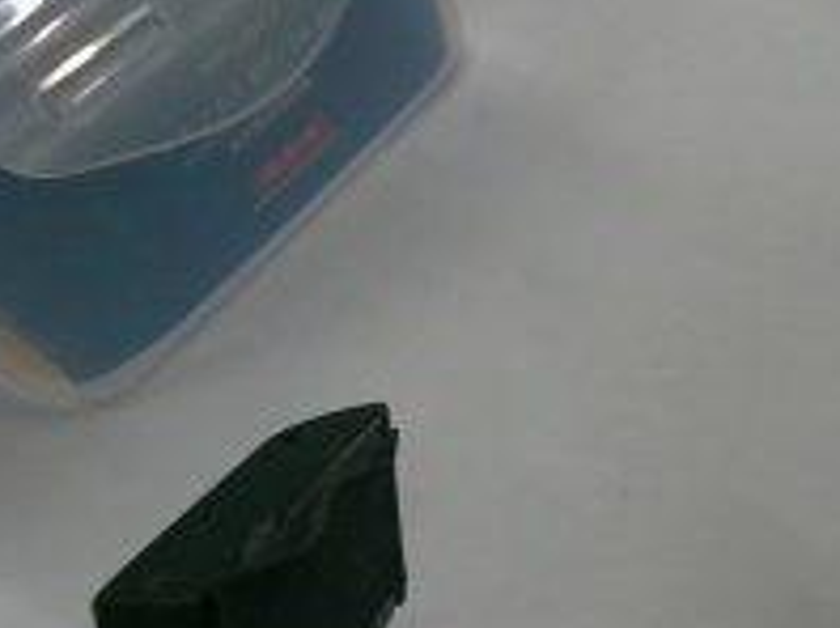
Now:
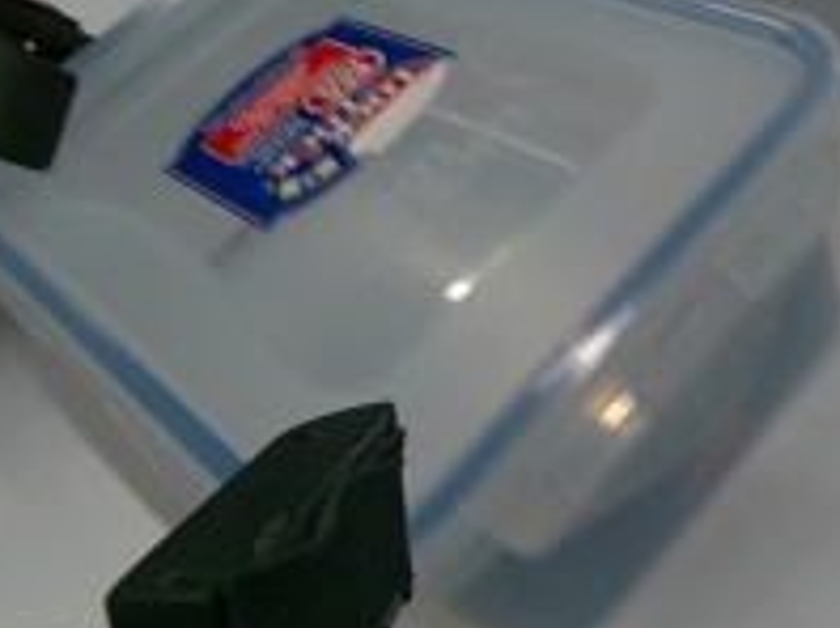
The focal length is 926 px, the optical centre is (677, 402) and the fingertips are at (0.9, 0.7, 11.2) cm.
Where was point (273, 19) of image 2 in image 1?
out of view
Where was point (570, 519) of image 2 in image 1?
[76, 144]
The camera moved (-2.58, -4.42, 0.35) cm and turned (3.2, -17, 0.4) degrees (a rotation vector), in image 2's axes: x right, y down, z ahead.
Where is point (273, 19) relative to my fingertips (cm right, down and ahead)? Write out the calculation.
In image 1: out of view, so can't triangulate
Depth by eye ≈ 21.0 cm
Right of the camera = (x − centre x) × depth ÷ focal length = (273 − 677) × 21.0 ÷ 926 = -9.2 cm
Down from the camera = (y − centre y) × depth ÷ focal length = (19 − 402) × 21.0 ÷ 926 = -8.7 cm
From the fingertips = (right, down, depth) − fingertips = (-9.2, -8.7, 21.0) − (0.9, 0.7, 11.2) = (-10.1, -9.4, 9.8) cm
Is that point where the fingertips would close? no
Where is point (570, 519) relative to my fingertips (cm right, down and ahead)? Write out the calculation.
In image 1: (76, 144)
Lens distortion: small
With the camera's turn undone = (76, 144) rotated by (-3.2, 17, -0.4) degrees = (415, 231)
Disparity in y = 231 − 519 = -288 px
Pixels from centre = 231 − 402 = -171 px
Depth = (focal length × move down − pixels from centre × move ahead) ÷ disparity = (926 × (-4.42) − (-171) × 0.35) ÷ (-288) = (-4092.92 − (-59.85)) ÷ (-288) = -4033.07 ÷ (-288) = 14.0 cm
Right of the camera = (x − centre x) × depth ÷ focal length = (570 − 677) × 14.0 ÷ 926 = -1.6 cm
Down from the camera = (y − centre y) × depth ÷ focal length = (519 − 402) × 14.0 ÷ 926 = 1.8 cm
From the fingertips = (right, down, depth) − fingertips = (-1.6, 1.8, 14.0) − (0.9, 0.7, 11.2) = (-2.5, 1.1, 2.8) cm
Is that point where the fingertips would close? no
